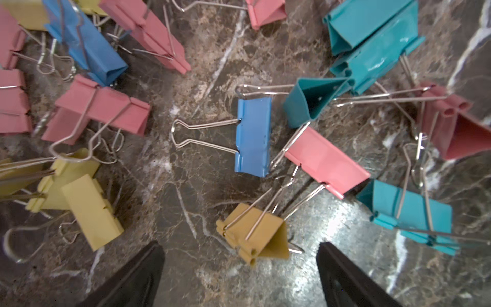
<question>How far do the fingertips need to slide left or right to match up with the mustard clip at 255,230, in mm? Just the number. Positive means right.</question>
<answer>10</answer>
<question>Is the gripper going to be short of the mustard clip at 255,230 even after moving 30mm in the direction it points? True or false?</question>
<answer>false</answer>
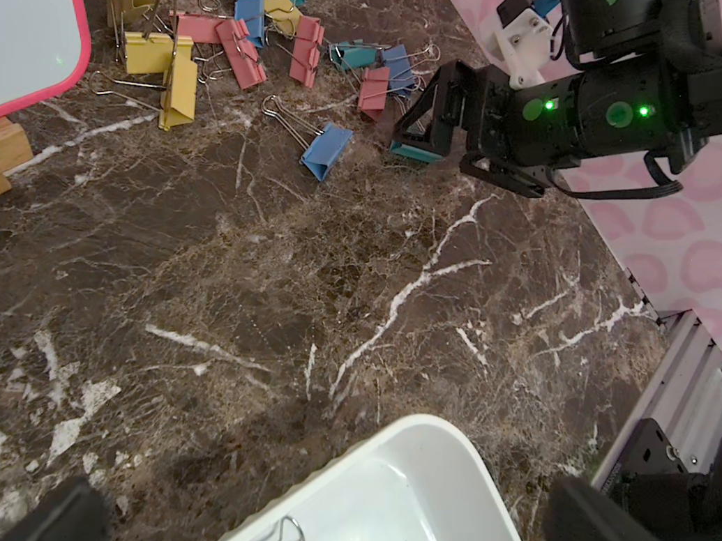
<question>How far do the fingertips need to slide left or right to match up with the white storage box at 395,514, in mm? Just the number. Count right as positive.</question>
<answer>47</answer>
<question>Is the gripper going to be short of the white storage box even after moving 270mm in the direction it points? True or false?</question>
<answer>false</answer>
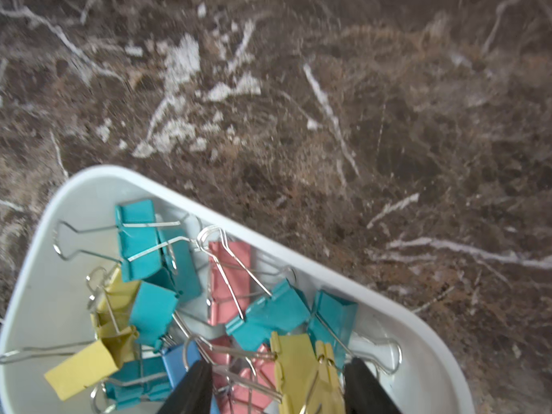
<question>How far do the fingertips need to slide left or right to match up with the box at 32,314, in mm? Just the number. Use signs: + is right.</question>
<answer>-155</answer>
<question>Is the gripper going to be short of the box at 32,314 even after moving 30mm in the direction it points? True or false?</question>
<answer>true</answer>
